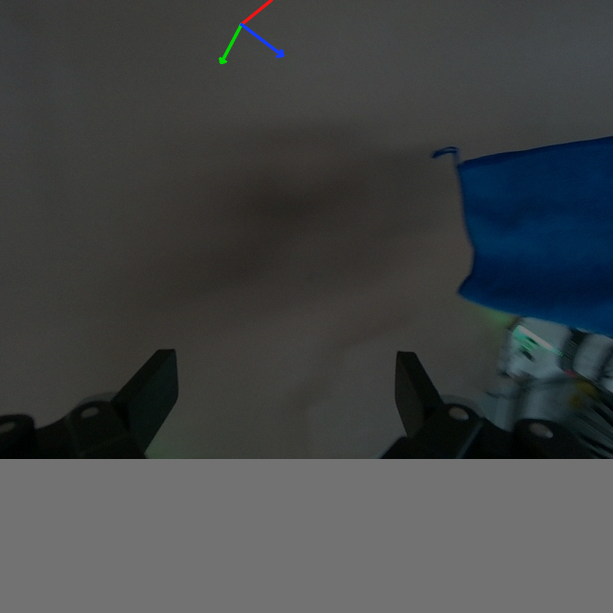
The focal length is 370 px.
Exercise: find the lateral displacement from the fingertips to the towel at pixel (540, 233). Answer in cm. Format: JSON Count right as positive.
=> {"right_cm": 23.8}
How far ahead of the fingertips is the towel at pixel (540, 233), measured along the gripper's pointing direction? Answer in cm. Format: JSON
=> {"answer_cm": 20.4}
